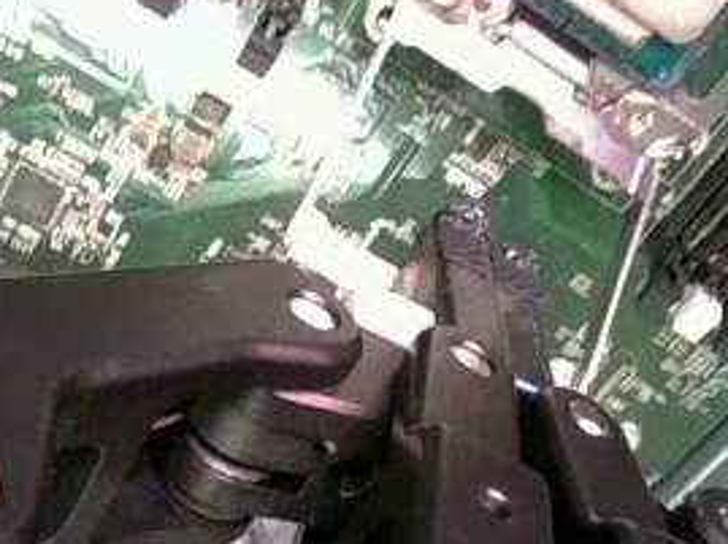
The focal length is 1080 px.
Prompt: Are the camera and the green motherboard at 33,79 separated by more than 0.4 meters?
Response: No

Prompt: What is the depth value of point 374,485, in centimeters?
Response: 10.4

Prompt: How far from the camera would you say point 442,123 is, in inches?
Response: 8.8

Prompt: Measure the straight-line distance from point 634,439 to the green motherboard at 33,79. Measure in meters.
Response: 0.158

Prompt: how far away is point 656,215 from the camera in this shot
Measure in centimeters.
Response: 23.1

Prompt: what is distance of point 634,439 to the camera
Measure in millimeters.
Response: 256

